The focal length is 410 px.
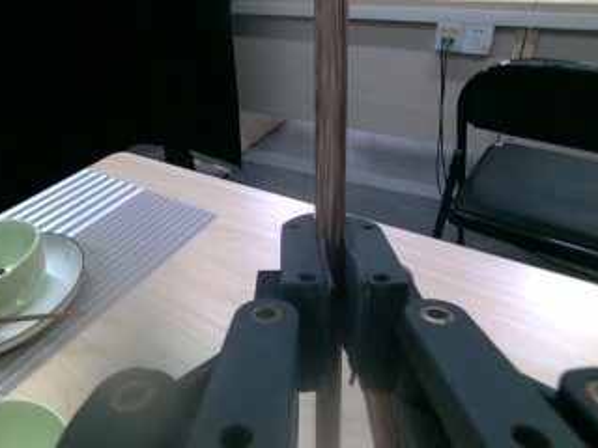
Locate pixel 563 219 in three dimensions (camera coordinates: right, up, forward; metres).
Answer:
(0.557, 0.010, 0.860)

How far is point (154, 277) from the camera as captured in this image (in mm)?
465

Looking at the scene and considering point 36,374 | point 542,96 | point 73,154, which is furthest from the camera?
point 73,154

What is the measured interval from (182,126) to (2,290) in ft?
4.704

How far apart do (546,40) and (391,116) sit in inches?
21.37

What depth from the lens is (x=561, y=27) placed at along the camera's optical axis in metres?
1.129

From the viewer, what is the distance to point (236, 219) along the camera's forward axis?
54.7 cm

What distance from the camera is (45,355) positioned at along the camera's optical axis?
38.5 cm

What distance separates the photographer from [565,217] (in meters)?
0.863

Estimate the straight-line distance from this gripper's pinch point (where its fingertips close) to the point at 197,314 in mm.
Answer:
336

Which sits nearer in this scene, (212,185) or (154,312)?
(154,312)

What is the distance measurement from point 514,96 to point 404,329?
31.67 inches

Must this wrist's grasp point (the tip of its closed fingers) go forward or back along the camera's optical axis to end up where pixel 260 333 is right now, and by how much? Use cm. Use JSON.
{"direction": "back", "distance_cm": 4.6}

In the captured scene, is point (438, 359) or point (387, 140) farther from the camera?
point (387, 140)

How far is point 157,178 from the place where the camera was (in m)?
0.648

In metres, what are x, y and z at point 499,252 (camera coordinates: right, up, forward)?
(0.673, -0.097, 1.368)

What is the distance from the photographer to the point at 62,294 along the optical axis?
0.444m

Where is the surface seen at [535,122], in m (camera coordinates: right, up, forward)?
(0.443, 0.191, 0.764)

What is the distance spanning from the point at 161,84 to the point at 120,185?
3.723 ft

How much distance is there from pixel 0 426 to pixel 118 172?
0.479 meters

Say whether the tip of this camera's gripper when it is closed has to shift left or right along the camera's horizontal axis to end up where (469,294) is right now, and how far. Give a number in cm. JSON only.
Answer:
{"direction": "right", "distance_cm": 16.8}

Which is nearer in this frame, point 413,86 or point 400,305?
point 400,305

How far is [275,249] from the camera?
493 millimetres

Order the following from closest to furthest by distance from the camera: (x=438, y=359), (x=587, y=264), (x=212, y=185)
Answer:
(x=438, y=359), (x=212, y=185), (x=587, y=264)

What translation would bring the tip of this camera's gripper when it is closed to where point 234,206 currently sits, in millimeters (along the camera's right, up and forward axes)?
(-98, 33, 459)

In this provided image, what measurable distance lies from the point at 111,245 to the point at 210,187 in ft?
0.550

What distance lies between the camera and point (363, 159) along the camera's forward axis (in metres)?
1.952
